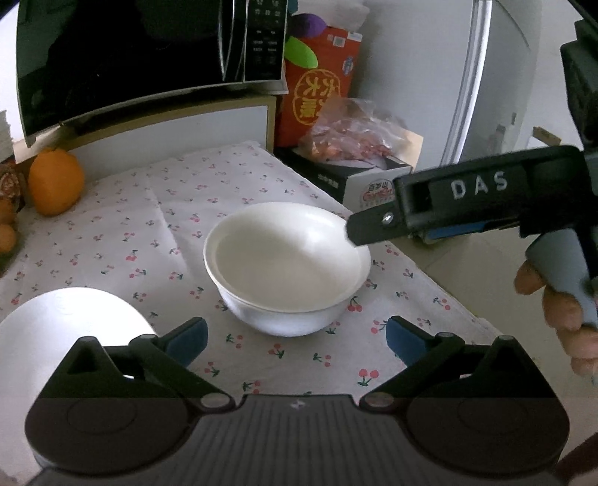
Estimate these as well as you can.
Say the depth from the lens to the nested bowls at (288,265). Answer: approximately 22.9cm
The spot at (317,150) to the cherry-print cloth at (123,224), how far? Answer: approximately 48.4cm
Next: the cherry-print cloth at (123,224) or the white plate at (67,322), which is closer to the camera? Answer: the white plate
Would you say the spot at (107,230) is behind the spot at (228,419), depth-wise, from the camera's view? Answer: yes
